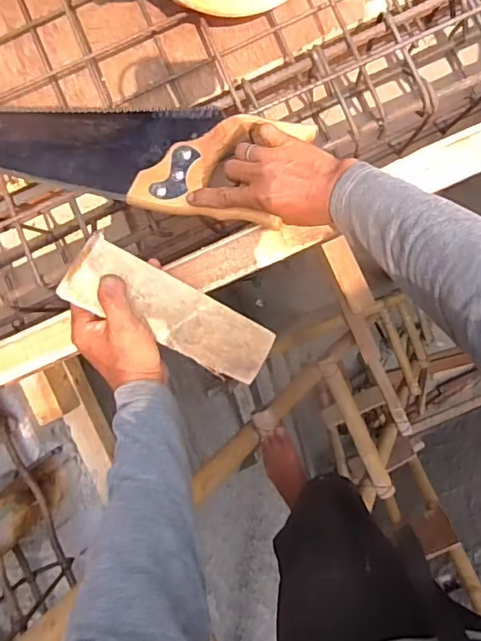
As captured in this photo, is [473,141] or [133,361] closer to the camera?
[133,361]

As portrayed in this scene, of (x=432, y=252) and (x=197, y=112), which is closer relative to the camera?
(x=432, y=252)

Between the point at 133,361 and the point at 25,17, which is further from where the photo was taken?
the point at 25,17

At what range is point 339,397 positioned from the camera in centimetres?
171.8

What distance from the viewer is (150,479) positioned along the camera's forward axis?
0.425m

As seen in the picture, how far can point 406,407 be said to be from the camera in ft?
7.570

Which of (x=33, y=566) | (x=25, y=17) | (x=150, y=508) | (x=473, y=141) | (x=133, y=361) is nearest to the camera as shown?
(x=150, y=508)

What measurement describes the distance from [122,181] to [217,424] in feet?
5.153

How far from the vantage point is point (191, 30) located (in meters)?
0.641

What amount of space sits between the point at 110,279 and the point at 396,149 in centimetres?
53.1

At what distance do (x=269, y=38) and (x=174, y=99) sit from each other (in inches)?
5.97

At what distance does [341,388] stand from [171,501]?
1.345 meters

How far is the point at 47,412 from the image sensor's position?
953mm

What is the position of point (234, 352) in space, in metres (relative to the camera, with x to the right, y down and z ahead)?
(-0.004, 0.028, 0.536)

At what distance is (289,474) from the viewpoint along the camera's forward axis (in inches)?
49.79

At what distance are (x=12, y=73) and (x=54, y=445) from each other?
2.103 feet

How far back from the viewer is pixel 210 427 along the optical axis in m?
2.007

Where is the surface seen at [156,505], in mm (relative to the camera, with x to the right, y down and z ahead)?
(-61, 133, 415)

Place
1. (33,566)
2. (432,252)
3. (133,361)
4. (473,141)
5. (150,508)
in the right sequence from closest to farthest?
(432,252)
(150,508)
(133,361)
(473,141)
(33,566)

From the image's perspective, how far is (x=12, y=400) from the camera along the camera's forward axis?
92.0 cm

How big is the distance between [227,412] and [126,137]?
5.410 feet

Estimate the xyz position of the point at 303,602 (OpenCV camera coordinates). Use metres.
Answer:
(0.082, 0.347, 0.709)

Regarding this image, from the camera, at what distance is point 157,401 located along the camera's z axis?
1.480 ft
